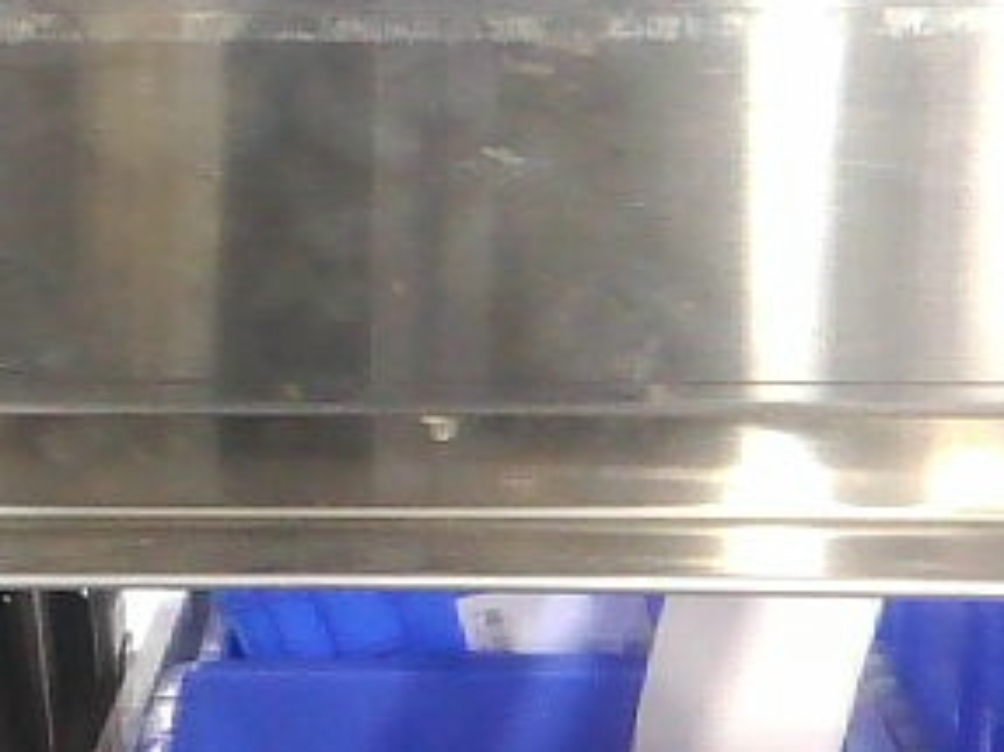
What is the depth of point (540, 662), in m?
0.919
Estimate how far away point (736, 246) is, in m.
0.264
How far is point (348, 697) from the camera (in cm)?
89.3
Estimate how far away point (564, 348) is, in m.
0.271
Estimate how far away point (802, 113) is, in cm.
25.9
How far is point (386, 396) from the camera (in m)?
0.275
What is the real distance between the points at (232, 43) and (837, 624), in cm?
63.8
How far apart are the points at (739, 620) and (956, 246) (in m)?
0.611
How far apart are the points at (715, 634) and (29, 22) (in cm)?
65.9
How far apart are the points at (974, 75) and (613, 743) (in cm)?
66.3
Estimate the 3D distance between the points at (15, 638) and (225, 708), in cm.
40.7
